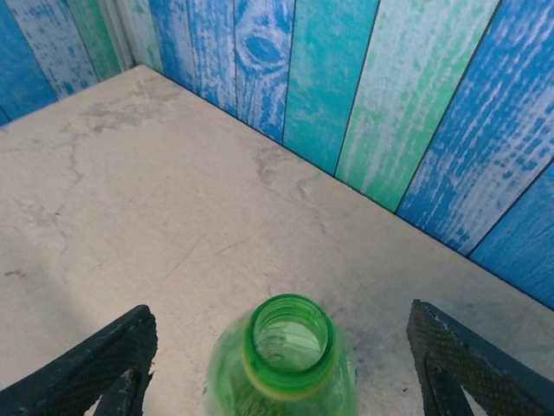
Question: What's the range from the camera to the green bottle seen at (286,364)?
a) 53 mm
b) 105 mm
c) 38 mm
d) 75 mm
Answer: b

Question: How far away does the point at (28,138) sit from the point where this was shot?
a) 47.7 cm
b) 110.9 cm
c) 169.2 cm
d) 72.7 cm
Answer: a

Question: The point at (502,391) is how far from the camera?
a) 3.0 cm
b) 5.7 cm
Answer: b

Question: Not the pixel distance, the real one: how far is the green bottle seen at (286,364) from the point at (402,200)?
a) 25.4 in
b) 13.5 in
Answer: b

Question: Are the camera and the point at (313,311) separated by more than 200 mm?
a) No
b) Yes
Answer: a

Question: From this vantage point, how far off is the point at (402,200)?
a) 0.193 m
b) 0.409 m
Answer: b

